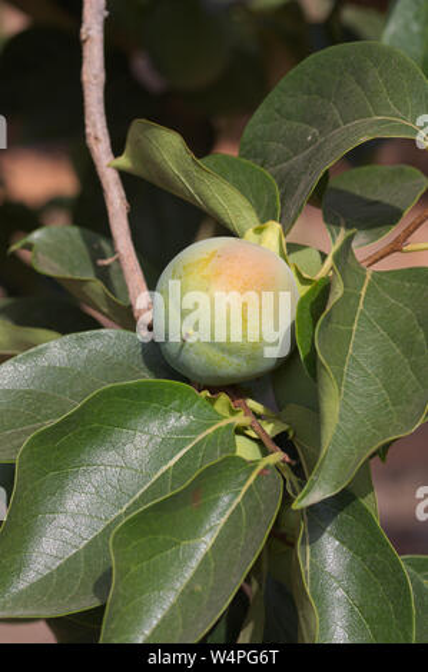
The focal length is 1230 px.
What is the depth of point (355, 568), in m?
0.496
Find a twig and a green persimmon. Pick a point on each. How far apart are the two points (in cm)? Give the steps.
Twig: pixel (258, 426), depth ≈ 51.0 cm
Green persimmon: pixel (225, 310), depth ≈ 48.4 cm
Offset in the image plane ≈ 5.0 cm
Depth offset = 51.0 - 48.4 = 2.6 cm
Total distance = √(offset in the image plane² + depth offset²) = √(5.0² + 2.6²) = 5.6 cm
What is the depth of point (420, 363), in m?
0.478
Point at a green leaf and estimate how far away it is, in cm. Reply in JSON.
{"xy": [189, 554], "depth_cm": 46.3}
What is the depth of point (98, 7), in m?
0.613
